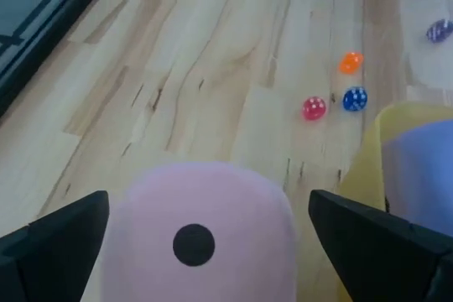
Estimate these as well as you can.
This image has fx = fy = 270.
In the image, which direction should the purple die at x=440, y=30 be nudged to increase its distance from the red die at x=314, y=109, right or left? Right.
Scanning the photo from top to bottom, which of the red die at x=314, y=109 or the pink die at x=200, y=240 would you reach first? The red die.
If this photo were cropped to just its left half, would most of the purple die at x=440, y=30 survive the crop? No.
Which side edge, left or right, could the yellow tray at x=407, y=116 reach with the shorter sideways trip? Right.
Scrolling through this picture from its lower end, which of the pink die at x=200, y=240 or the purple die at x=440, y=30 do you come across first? The pink die.
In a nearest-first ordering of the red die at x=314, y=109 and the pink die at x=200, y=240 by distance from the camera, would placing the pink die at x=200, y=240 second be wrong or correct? Wrong.
